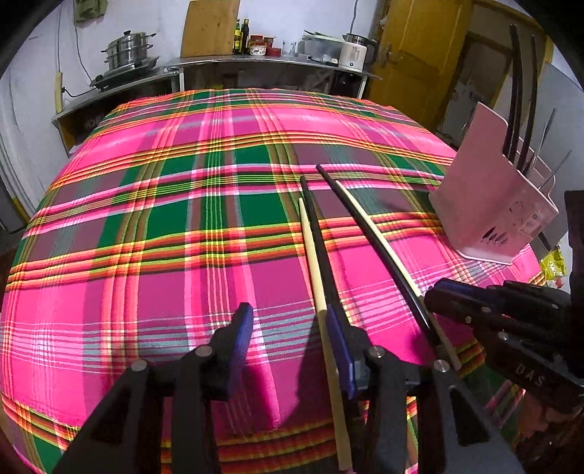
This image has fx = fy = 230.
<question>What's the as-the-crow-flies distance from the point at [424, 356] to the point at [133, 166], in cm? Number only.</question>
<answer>32.0</answer>
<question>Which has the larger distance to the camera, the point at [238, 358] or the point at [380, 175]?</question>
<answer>point at [380, 175]</answer>
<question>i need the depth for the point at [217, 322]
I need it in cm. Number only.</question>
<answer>12.0</answer>
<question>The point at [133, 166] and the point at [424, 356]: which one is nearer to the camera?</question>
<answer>point at [424, 356]</answer>
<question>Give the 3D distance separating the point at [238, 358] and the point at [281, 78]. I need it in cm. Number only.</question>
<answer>157.7</answer>
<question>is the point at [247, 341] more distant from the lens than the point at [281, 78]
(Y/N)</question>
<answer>N</answer>
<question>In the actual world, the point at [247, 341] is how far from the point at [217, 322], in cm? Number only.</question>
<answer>2.9</answer>
